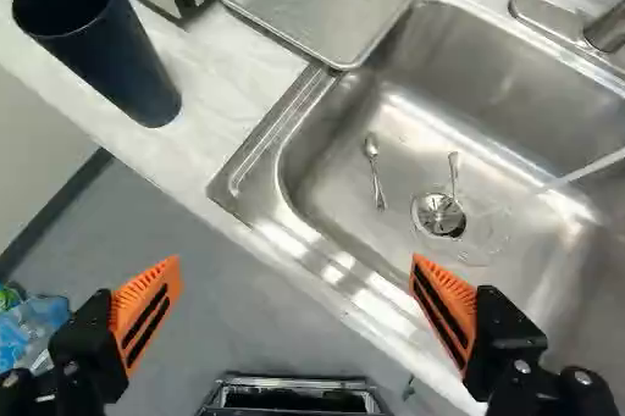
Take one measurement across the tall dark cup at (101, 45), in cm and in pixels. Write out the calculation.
True size ≈ 7.8 cm
Endpoints: (78, 74), (132, 8)
Apparent size = √((132 − 78)² + (74 − 8)²) = 85 px
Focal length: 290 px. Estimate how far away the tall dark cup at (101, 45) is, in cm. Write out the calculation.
Depth = focal length × true size ÷ apparent size = 290 × 7.8 ÷ 85 = 26.6 cm
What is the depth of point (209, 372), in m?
1.105
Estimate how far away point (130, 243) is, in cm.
122.2
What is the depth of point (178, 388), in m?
1.095
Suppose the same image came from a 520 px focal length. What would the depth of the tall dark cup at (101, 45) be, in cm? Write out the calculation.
Depth = focal length × true size ÷ apparent size = 520 × 7.8 ÷ 85 = 47.7 cm
